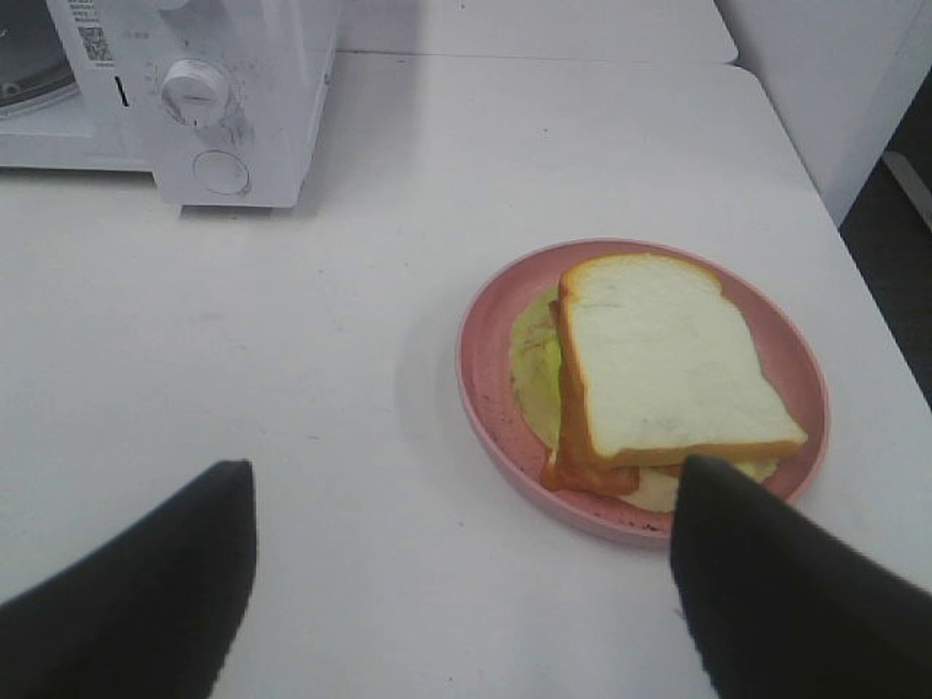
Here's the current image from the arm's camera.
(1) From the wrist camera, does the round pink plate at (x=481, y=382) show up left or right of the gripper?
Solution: right
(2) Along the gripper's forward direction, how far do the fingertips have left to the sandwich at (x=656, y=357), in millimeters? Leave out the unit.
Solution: 252
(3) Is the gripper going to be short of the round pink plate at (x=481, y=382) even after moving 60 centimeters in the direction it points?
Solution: no
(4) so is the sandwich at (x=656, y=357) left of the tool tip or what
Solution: no
